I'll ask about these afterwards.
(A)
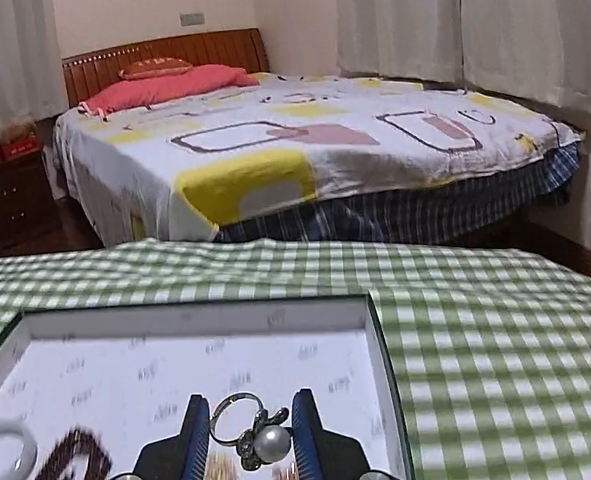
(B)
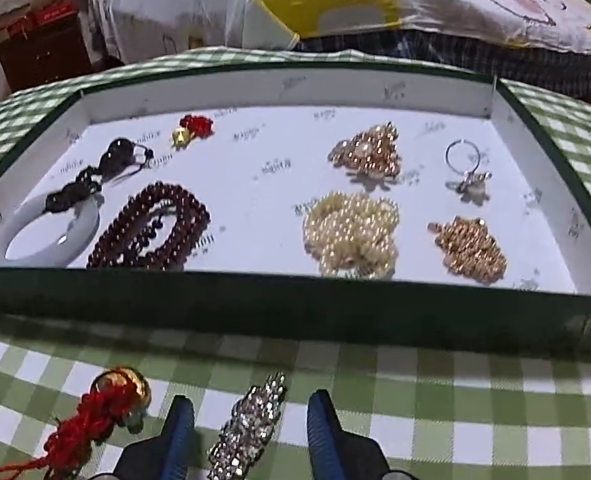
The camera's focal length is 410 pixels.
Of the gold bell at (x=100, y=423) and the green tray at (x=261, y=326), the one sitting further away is the green tray.
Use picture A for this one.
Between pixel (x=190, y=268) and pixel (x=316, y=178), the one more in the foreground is pixel (x=190, y=268).
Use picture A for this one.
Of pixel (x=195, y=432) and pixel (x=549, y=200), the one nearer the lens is pixel (x=195, y=432).
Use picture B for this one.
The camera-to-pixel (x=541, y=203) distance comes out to 0.200 metres.
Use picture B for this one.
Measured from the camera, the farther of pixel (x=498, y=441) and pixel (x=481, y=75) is pixel (x=481, y=75).
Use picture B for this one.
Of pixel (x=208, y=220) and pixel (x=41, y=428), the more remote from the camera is pixel (x=208, y=220).
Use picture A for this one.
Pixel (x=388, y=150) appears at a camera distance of 0.752 metres.
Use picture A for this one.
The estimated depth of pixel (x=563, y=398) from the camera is 0.249 metres.
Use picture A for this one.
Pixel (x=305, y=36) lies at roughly 2.364 metres from the camera.
